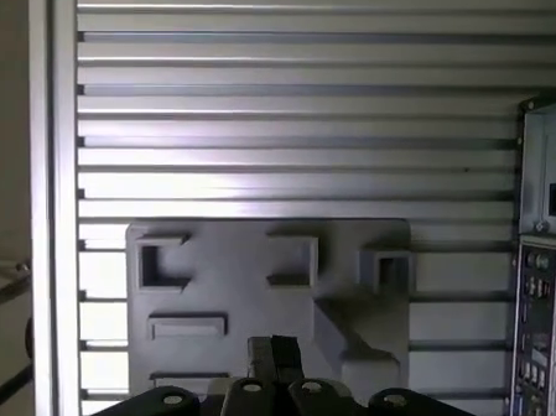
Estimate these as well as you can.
What's the z-distance of point <118, 39> from the camera?
Options: 8.1 centimeters | 17.2 centimeters | 77.2 centimeters | 36.4 centimeters
36.4 centimeters
Give me the range from the camera to point <343, 103>.
Options: 108.9 centimeters | 37.9 centimeters | 184.5 centimeters | 64.3 centimeters
37.9 centimeters
Give me the range from the camera to point <21, 110>.
Options: 61.4 centimeters | 361.8 centimeters | 200.3 centimeters | 110.9 centimeters
110.9 centimeters
camera to point <25, 121> distance pls
Options: 192.0 centimeters | 111.0 centimeters | 332.1 centimeters
111.0 centimeters
Verify: point <336, 358> has smaller depth from the camera than point <0, 373>.
Options: No | Yes
Yes
